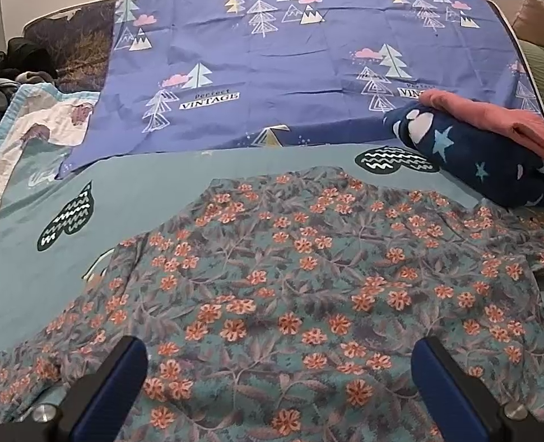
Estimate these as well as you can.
In this picture, how far from the camera is the spot at <514, 117> in millimeters? Number only. 351
How far off is the folded pink garment near <506, 121> from whoever took this picture in millimeters? Number only. 350
Where along the depth axis is the blue sheet near <293, 62>, counting from the camera in millimeters? Number only. 939
Report the depth value at the floral shirt near <293, 342>. Answer in millimeters. Number only. 250
Where along the depth axis is the folded navy star-print blanket near <489, 157>, counting from the camera in millimeters? Number only. 398
how far away is the bed near <13, 280> from the camera in this shot
Answer in millimeters. Number only. 472
Which of these is closer to the viewer: the spot at <478, 388> or the spot at <390, 199>? spot at <478, 388>
What's the distance to the spot at <54, 307> from the camera position in millimeters? Number only. 387
